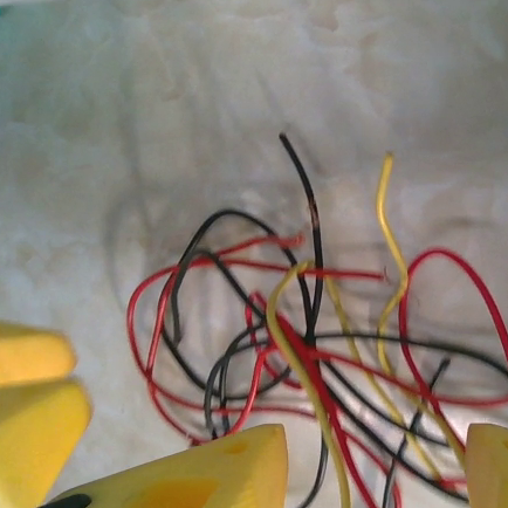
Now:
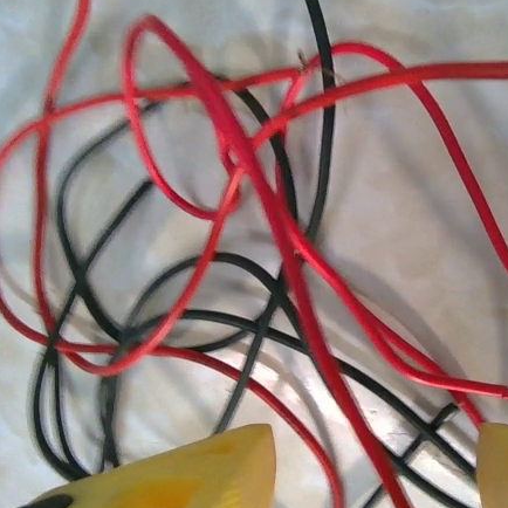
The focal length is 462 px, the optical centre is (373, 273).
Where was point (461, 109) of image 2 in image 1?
[359, 235]
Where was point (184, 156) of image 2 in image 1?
[211, 299]
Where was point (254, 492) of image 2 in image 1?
on the gripper
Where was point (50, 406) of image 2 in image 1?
hidden
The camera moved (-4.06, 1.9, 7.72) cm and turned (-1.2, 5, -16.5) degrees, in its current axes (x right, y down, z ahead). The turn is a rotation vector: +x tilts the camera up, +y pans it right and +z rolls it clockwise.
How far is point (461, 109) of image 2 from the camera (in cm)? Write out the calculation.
In image 1: (359, 235)
Lens distortion: small
Without the rotation = (359, 235) rotated by (1.2, -5, 16.5) degrees = (332, 217)
Parallax in x = 332 - 461 = -129 px
Pixels from centre = 332 - 373 = -41 px
Depth = (focal length × move right - pixels from centre × move ahead) / parallax = (462 × (-4.06) - (-41) × 7.72) / (-129) = (-1875.72 - (-316.52)) / (-129) = -1559.2 / (-129) = 12.1 cm
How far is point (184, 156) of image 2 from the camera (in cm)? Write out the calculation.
In image 1: (211, 299)
Lens distortion: small
Without the rotation = (211, 299) rotated by (1.2, -5, 16.5) degrees = (165, 236)
Parallax in y = 236 - 156 = 80 px
Pixels from centre = 236 - 273 = -37 px
Depth = (focal length × move down - pixels from centre × move ahead) / parallax = (462 × 1.9 - (-37) × 7.72) / 80 = (877.8 - (-285.64)) / 80 = 1163.44 / 80 = 14.5 cm
